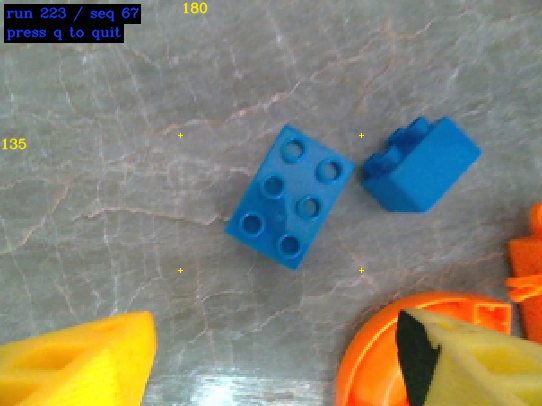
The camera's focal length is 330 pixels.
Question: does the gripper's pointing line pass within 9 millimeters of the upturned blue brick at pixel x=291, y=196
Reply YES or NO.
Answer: NO.

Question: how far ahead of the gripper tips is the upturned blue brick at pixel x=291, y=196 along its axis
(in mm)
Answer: The axial distance from the jaws to the upturned blue brick at pixel x=291, y=196 is 45 millimeters.

